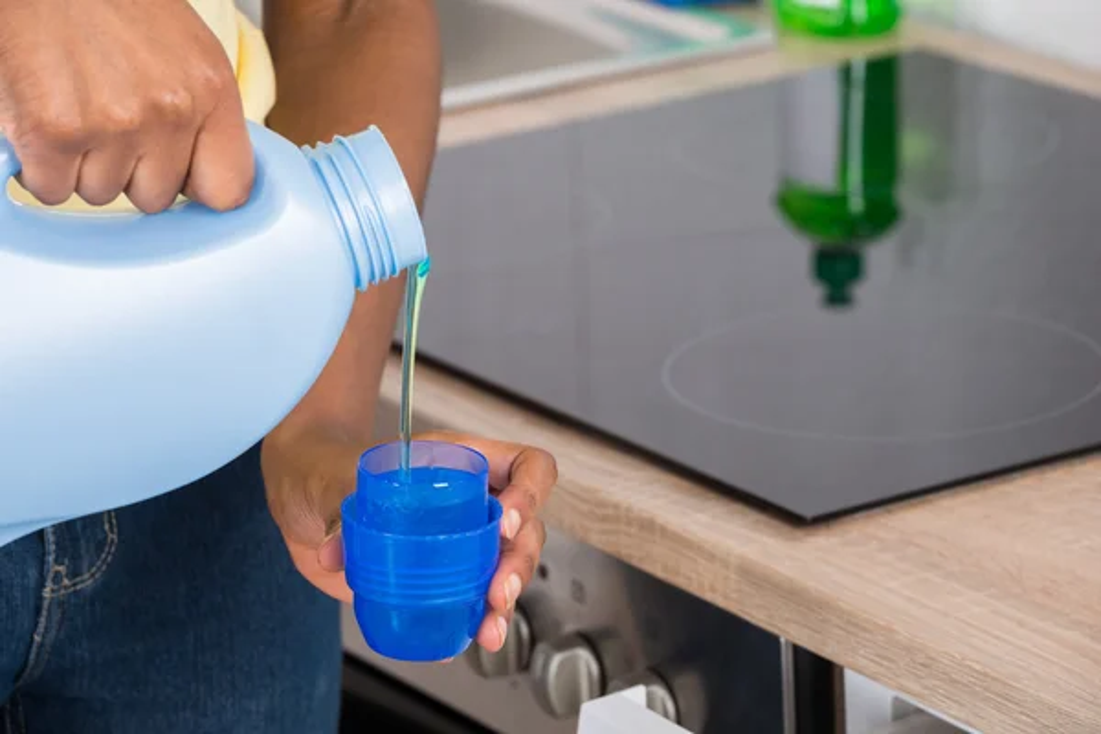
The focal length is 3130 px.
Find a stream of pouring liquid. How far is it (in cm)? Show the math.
Location: (410, 353)
Edges: (402, 470), (417, 265)
Size in pixels = √((417 - 402)² + (470 - 265)²) = 206 px
Real size ≈ 9.3 cm
Distance from the camera = focal length · real size / size in pixels = 3130 · 9.3 / 206 = 141.3 cm
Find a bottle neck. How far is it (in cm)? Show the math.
Location: (369, 204)
Edges: (342, 138), (397, 274)
Size in pixels = √((397 - 342)² + (274 - 138)²) = 147 px
Real size ≈ 6.4 cm
Distance from the camera = focal length · real size / size in pixels = 3130 · 6.4 / 147 = 136.3 cm
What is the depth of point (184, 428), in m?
1.377
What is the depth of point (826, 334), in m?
1.873
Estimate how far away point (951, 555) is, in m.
1.592
